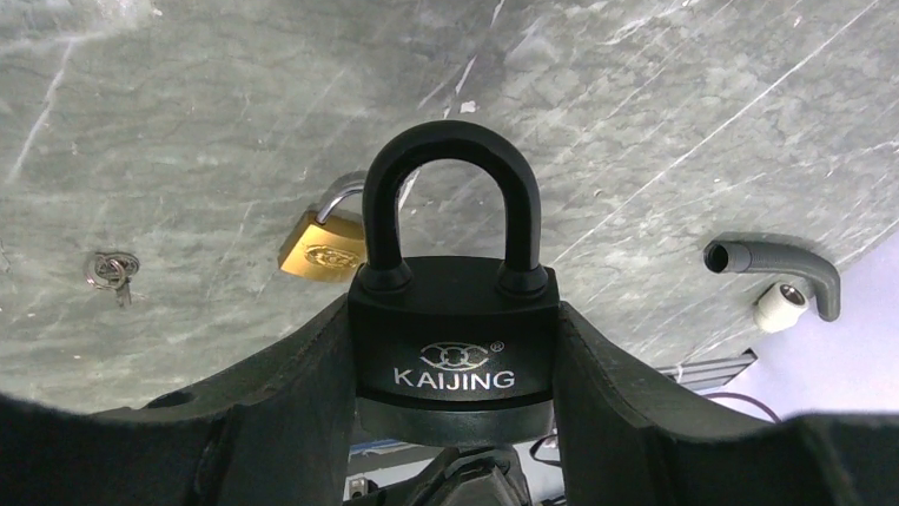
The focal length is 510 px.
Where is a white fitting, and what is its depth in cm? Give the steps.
Location: (782, 304)
Opposite edges: (760, 328), (797, 290)
Apparent span = sqrt((797 - 760)^2 + (328 - 290)^2) = 53 px
Actual span: about 5.5 cm
Distance = focal length * actual span / apparent span = 510 * 5.5 / 53 = 52.9 cm
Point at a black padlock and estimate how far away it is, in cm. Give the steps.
Location: (453, 316)
Opposite edges: (445, 445), (464, 122)
Apparent span = sqrt((464 - 445)^2 + (445 - 122)^2) = 324 px
Actual span: about 8.4 cm
Distance = focal length * actual span / apparent span = 510 * 8.4 / 324 = 13.2 cm
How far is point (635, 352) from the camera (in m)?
0.525
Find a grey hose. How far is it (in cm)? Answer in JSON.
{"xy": [734, 257], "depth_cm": 39.3}
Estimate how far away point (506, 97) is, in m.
0.221
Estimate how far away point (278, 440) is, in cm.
7.9
